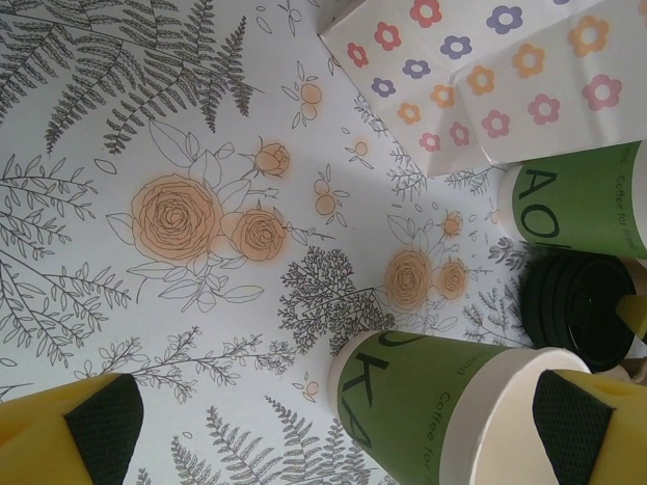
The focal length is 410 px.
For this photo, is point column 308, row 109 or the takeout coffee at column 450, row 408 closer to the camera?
The takeout coffee at column 450, row 408
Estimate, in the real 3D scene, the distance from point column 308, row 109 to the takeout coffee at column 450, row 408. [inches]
6.4 in
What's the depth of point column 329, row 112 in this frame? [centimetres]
22.9 cm
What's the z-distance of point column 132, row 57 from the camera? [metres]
0.176 m
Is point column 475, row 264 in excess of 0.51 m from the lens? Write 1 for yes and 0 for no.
0
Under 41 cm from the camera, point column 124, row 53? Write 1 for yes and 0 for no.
1
